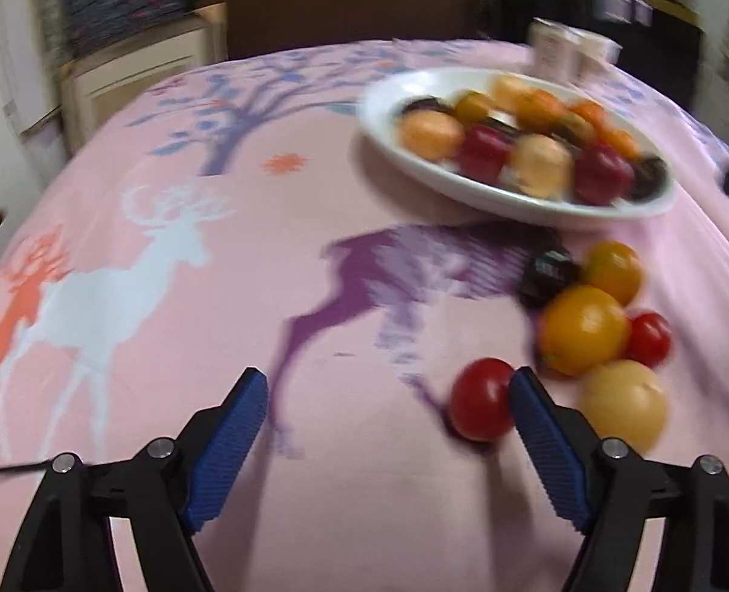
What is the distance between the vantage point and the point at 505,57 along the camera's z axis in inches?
18.87

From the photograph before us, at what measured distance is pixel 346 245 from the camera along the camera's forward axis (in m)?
0.207

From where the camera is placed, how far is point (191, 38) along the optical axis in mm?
851

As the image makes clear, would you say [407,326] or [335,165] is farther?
[335,165]

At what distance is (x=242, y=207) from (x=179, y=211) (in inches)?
1.95

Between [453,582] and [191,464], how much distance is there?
9.5cm

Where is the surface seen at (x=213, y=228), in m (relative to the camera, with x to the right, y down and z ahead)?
(-0.097, -0.042, 0.223)

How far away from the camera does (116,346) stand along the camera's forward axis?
0.533 ft

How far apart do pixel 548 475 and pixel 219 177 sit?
0.279 meters

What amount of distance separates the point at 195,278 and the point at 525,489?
0.630 ft

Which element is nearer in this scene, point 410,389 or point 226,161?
point 410,389

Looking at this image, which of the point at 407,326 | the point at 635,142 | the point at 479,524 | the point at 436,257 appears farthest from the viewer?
the point at 635,142

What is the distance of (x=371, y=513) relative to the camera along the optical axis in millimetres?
117

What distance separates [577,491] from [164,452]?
0.303ft

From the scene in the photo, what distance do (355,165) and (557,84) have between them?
1.187 ft

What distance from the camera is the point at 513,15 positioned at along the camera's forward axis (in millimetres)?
2166

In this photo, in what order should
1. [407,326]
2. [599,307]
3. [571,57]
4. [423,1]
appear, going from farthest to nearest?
[423,1] > [571,57] > [407,326] > [599,307]

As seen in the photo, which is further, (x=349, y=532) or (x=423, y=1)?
(x=423, y=1)

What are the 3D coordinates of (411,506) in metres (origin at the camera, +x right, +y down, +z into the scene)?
(0.016, 0.076, 0.118)

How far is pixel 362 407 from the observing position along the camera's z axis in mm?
146

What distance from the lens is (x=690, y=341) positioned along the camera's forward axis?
14.6 centimetres

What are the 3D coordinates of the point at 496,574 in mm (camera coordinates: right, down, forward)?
(44, 98, 97)

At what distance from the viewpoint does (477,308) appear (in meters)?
0.174
